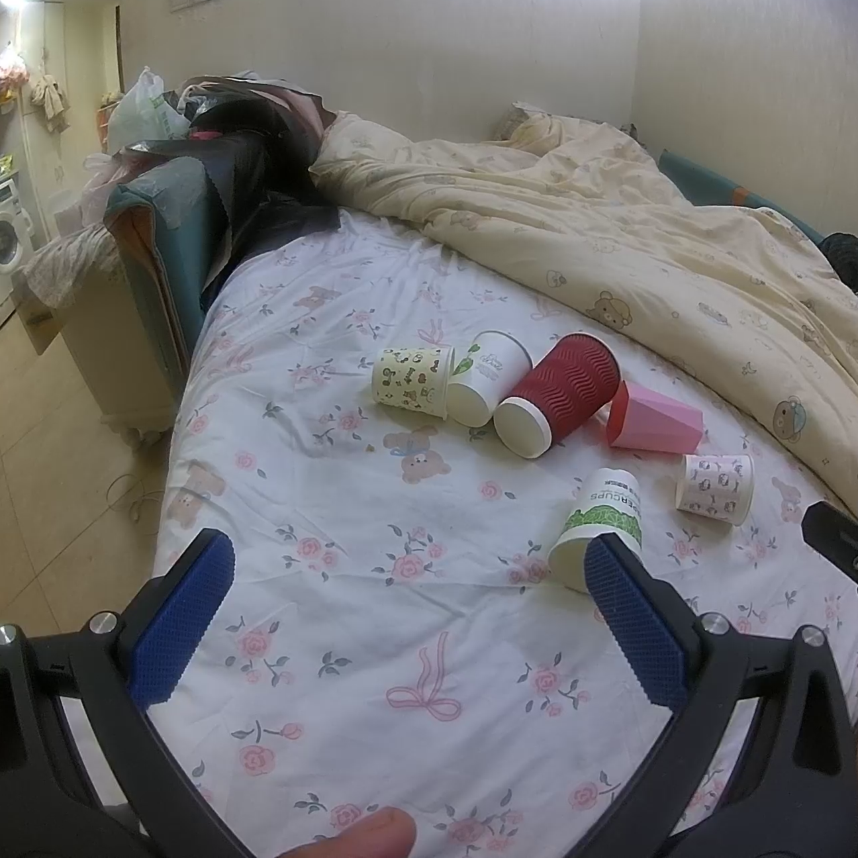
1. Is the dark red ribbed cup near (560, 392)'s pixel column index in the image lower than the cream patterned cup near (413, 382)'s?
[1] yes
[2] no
2
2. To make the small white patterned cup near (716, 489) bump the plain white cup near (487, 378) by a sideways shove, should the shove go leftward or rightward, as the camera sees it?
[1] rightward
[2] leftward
2
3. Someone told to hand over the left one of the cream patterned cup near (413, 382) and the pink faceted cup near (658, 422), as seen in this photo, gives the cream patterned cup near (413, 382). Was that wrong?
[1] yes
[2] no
2
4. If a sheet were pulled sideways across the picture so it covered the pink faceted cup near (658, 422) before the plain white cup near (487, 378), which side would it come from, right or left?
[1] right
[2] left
1
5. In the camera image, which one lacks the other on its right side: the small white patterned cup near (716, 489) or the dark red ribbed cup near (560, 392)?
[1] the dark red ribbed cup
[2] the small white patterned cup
2
